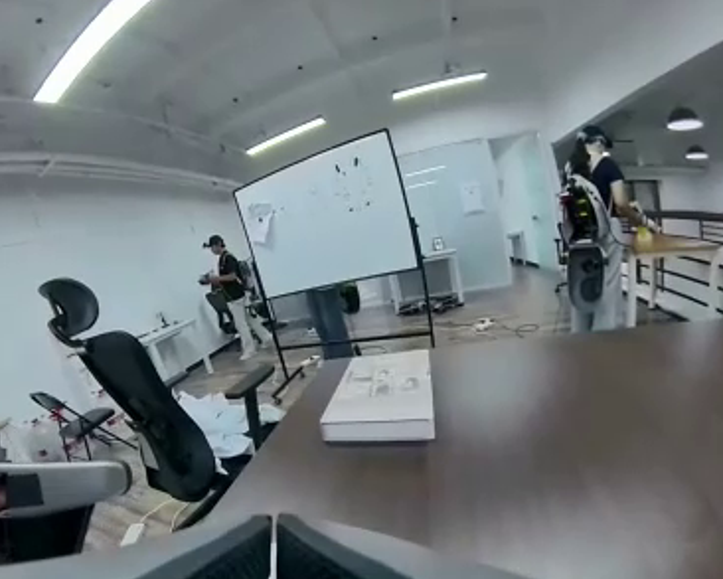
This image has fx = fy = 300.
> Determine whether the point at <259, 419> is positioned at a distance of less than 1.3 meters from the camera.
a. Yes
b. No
a. Yes
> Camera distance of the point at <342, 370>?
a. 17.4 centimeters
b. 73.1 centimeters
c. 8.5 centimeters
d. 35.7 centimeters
b. 73.1 centimeters
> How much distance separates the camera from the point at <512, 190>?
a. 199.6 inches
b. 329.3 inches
a. 199.6 inches
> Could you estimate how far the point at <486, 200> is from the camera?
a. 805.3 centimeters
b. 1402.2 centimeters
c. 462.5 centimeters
c. 462.5 centimeters
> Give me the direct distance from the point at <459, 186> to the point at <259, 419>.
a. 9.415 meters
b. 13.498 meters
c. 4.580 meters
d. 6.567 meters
c. 4.580 meters
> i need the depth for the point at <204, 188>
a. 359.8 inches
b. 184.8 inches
b. 184.8 inches
